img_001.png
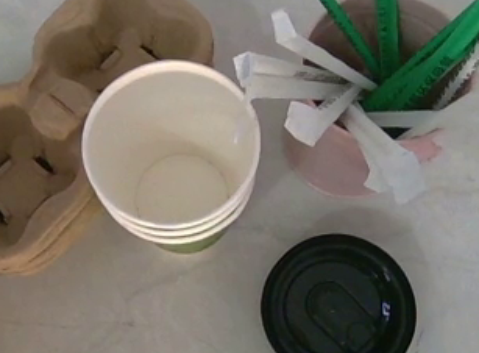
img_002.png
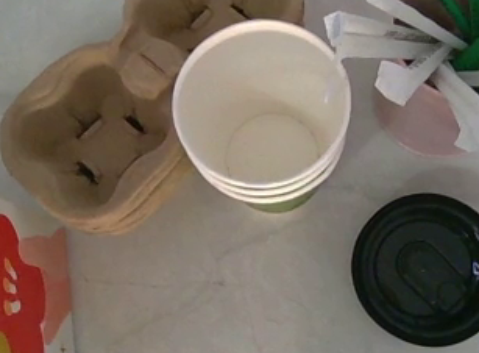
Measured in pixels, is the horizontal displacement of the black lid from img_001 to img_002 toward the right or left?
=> right
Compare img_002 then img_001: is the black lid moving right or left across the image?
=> left
